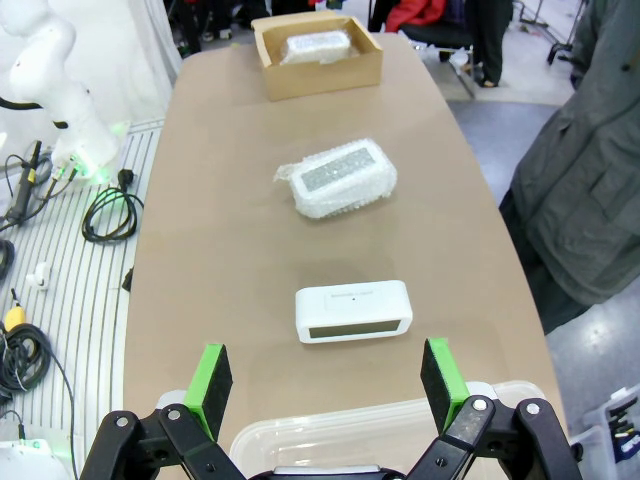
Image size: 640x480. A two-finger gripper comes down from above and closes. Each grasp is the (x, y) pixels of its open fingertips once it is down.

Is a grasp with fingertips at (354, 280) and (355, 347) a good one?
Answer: Yes

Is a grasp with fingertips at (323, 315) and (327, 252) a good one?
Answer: No

